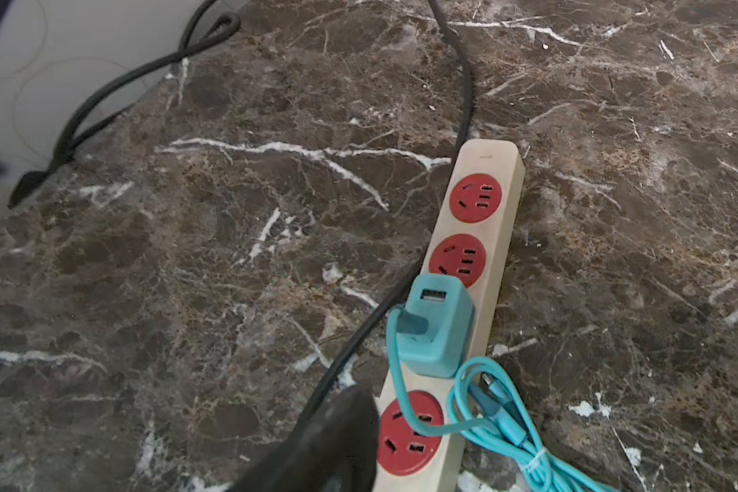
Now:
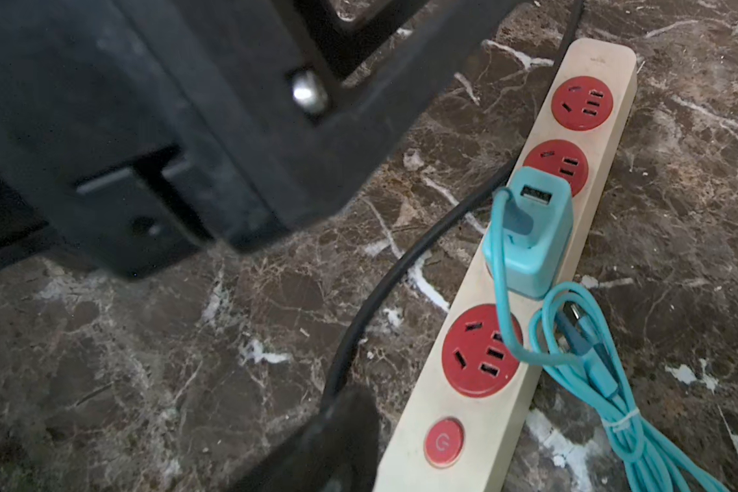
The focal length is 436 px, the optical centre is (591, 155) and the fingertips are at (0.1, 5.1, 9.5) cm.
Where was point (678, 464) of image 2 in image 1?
[581, 484]
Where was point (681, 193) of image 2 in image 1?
[570, 256]
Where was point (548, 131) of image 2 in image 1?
[448, 228]
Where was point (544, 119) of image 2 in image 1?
[444, 217]
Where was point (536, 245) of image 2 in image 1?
[436, 336]
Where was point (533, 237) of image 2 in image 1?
[432, 332]
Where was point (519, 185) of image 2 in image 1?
[419, 289]
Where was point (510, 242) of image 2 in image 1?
[412, 341]
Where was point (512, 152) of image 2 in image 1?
[422, 249]
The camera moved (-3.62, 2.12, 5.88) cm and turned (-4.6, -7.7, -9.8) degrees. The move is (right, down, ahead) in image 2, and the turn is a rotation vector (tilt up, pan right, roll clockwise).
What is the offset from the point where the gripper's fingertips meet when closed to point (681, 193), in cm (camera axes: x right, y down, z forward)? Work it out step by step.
Same point in image 1: (570, 256)
Lens distortion: small
With the camera's turn undone = (570, 256) rotated by (4.6, 7.7, 9.8) degrees = (615, 220)
Shift in x = 615 − 681 = -66 px
Pixels from centre = 615 − 591 = 24 px
Depth = (focal length × move right − pixels from centre × move ahead) ÷ shift = (436 × (-3.62) − 24 × 5.88) ÷ (-66) = (-1578.32 − 141.12) ÷ (-66) = -1719.44 ÷ (-66) = 26.1 cm
Right of the camera ≈ 5.4 cm
Down from the camera ≈ 2.1 cm
From the fingertips = (right, down, depth) − fingertips = (5.4, 2.1, 26.1) − (0.1, 5.1, 9.5) = (5.3, -3.0, 16.6) cm
Would the fingertips close on that exact spot? no
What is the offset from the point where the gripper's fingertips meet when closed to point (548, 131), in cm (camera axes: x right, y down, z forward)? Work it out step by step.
Same point in image 1: (448, 228)
Lens distortion: small
With the camera's turn undone = (448, 228) rotated by (4.6, 7.7, 9.8) degrees = (504, 171)
Shift in x = 504 − 548 = -44 px
Pixels from centre = 504 − 591 = -87 px
Depth = (focal length × move right − pixels from centre × move ahead) ÷ shift = (436 × (-3.62) − (-87) × 5.88) ÷ (-44) = (-1578.32 − (-511.56)) ÷ (-44) = -1066.76 ÷ (-44) = 24.2 cm
Right of the camera = (x − centre x) × depth ÷ focal length = (548 − 591) × 24.2 ÷ 436 = -2.4 cm
Down from the camera = (y − centre y) × depth ÷ focal length = (131 − 155) × 24.2 ÷ 436 = -1.3 cm
From the fingertips = (right, down, depth) − fingertips = (-2.4, -1.3, 24.2) − (0.1, 5.1, 9.5) = (-2.5, -6.4, 14.7) cm
Would the fingertips close on that exact spot? no
